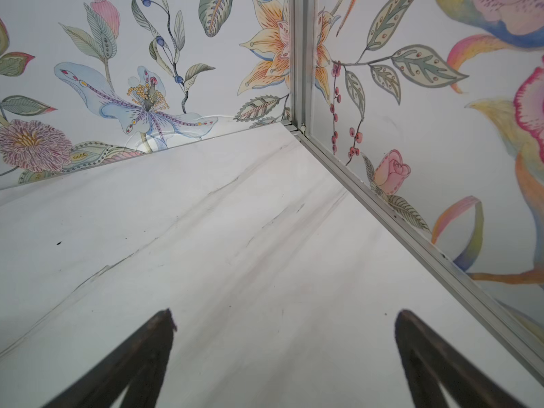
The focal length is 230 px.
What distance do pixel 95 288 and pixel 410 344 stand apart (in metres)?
0.261

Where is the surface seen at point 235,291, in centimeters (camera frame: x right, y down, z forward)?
(-3.3, 7.4, 21.3)

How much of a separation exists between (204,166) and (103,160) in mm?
214

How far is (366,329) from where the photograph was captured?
0.182 m

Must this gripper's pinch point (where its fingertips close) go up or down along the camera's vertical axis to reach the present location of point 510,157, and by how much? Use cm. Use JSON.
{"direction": "up", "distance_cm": 8.3}

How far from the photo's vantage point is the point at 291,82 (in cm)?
45.7

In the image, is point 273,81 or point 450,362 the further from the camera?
point 273,81

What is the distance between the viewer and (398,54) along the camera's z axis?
252mm

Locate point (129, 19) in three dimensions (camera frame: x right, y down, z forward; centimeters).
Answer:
(-21.3, -26.0, 33.9)

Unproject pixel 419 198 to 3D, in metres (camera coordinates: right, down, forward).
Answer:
(0.189, -0.008, 0.283)

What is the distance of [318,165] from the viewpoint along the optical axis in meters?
0.342

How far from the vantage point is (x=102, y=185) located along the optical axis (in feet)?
1.129

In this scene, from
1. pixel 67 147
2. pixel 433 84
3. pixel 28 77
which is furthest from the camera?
pixel 67 147

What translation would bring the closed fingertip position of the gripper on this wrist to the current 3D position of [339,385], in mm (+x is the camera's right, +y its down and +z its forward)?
(44, 70, 63)

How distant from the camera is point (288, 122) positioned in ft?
1.628

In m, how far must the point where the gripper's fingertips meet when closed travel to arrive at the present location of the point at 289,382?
0.097

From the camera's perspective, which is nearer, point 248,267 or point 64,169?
point 248,267

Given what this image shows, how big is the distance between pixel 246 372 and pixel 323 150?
382 mm

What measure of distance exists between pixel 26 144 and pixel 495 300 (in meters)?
0.669

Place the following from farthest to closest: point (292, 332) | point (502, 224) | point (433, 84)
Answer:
point (433, 84), point (502, 224), point (292, 332)

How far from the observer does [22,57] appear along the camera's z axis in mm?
325

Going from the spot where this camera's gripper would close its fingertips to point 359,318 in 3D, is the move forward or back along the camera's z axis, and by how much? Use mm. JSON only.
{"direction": "forward", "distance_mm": 91}

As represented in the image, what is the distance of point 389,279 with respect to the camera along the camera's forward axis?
20.8 centimetres

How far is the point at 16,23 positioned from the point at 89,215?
26.2cm

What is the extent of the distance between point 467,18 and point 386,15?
9.6 centimetres

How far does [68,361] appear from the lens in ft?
0.603

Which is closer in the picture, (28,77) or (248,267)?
(248,267)
